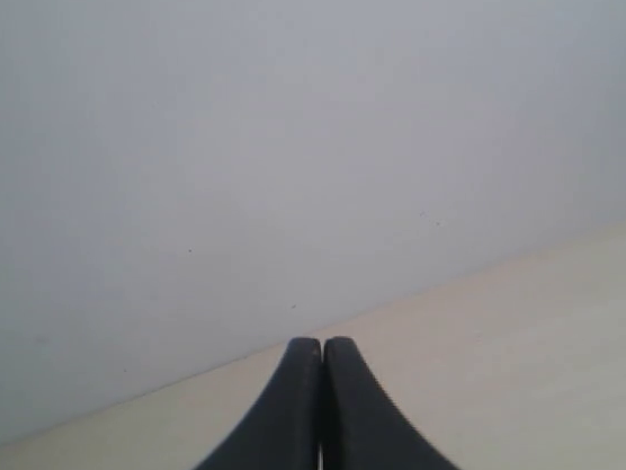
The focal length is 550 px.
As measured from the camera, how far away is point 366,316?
28.07 inches

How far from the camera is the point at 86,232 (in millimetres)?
676

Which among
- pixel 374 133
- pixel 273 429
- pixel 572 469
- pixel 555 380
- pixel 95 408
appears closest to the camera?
pixel 273 429

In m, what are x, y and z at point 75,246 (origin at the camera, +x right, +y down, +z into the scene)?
(-0.288, 0.014, 0.683)

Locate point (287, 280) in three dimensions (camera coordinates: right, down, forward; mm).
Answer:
(-32, 57, 702)

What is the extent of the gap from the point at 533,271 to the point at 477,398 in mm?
224

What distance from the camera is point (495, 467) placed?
409mm

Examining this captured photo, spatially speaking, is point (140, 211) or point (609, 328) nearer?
point (609, 328)

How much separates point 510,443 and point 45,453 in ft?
1.93

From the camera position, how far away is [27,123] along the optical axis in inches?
24.33

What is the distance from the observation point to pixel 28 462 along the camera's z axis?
2.355 ft

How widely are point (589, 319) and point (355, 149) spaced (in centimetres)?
29.5

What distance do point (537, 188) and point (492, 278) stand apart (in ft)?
0.39

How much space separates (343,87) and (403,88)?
0.07 m

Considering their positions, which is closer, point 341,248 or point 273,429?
point 273,429

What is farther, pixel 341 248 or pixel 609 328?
pixel 341 248

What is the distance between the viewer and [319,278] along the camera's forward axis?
0.70 metres

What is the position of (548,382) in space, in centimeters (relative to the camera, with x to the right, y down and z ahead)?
(19.7, 12.3, 46.7)

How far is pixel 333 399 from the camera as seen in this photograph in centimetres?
9.3

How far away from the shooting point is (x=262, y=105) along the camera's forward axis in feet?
2.00

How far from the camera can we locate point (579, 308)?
54.8cm

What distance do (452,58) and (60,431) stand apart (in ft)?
2.27

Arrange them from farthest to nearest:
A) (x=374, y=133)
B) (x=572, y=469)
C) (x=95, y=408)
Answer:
1. (x=95, y=408)
2. (x=374, y=133)
3. (x=572, y=469)
